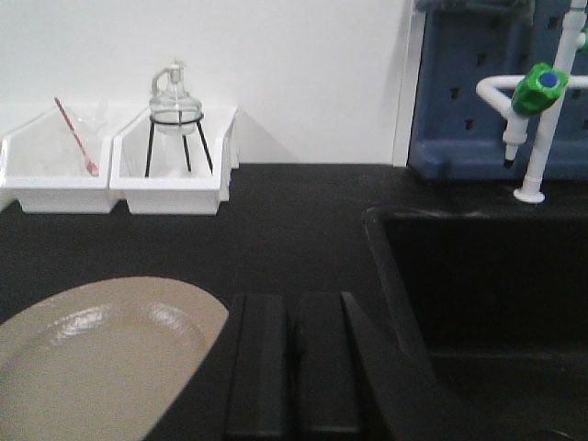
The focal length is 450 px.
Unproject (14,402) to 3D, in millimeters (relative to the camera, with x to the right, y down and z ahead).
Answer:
(-217, 152, 356)

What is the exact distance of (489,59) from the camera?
740 mm

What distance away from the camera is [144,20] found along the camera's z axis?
745mm

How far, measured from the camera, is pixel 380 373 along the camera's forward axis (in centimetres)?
8.2

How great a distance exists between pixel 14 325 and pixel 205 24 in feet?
1.773

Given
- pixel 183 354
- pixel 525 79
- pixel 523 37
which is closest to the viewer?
pixel 183 354

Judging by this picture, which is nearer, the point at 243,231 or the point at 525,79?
the point at 525,79

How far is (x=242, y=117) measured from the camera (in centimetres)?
82.3

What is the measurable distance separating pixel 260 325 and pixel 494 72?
77.3 centimetres

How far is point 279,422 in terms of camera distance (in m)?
0.071

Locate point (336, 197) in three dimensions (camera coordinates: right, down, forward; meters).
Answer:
(0.070, -0.014, 0.728)

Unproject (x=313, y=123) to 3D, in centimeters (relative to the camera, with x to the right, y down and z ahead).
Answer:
(3.7, -15.2, 82.6)

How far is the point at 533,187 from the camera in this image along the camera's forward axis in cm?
70.4

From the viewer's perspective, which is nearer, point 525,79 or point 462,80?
point 525,79

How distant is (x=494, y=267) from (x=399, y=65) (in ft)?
1.199

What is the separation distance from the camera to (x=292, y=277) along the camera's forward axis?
0.543m

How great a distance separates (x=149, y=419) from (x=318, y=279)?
248mm

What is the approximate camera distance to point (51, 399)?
36.1cm

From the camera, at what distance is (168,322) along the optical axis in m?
0.423

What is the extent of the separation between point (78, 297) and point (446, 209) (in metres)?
0.509

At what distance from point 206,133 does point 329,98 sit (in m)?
0.224

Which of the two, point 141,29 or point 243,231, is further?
point 141,29

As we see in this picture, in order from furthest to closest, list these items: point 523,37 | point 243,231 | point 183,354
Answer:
point 523,37, point 243,231, point 183,354
